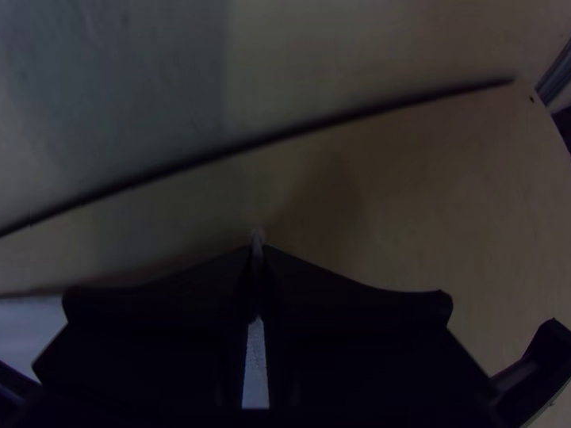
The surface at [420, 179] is 0.0 centimeters above the table.
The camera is 13.2 centimeters above the table.
